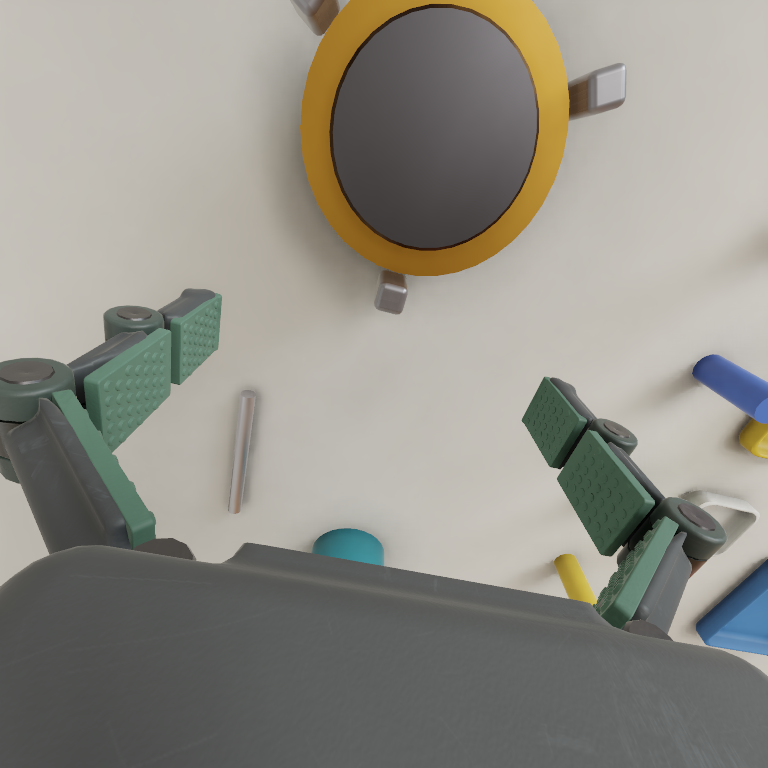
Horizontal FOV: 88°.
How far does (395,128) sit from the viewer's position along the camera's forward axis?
0.15m

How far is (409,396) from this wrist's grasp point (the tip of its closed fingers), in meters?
0.10

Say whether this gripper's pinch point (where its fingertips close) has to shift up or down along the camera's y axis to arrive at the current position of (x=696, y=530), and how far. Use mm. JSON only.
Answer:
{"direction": "down", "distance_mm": 47}

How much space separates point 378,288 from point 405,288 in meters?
0.01

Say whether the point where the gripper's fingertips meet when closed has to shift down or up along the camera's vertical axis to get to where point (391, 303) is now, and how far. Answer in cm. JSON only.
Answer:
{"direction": "up", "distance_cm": 2.7}

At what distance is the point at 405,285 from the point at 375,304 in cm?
1.7

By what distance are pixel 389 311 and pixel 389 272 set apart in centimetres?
2.5

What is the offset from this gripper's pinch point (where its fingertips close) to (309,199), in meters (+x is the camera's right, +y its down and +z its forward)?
(-0.040, -0.089, 0.041)

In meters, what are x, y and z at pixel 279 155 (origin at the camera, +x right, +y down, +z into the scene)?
(-0.053, -0.117, 0.201)

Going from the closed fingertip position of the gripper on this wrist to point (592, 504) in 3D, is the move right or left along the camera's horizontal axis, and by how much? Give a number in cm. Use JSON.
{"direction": "right", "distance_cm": 6.8}

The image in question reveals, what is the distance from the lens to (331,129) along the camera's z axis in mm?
154

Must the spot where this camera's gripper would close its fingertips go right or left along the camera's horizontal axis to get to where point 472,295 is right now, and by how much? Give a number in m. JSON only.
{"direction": "right", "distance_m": 0.053}

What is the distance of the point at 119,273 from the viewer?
23.0 centimetres

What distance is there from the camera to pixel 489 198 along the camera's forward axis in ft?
0.54

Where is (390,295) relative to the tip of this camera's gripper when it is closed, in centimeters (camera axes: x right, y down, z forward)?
(0.3, -3.1, 0.9)

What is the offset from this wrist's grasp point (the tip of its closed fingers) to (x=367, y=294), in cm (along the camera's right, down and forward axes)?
(-1.0, -4.4, 6.6)

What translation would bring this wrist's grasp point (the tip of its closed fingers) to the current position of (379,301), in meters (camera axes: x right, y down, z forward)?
(-0.002, -0.028, 0.011)

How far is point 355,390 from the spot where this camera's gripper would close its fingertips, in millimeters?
101

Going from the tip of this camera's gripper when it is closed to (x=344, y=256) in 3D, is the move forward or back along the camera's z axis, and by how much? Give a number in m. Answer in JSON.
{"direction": "forward", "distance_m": 0.055}

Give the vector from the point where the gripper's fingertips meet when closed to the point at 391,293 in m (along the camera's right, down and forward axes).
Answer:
(0.003, -0.032, 0.009)
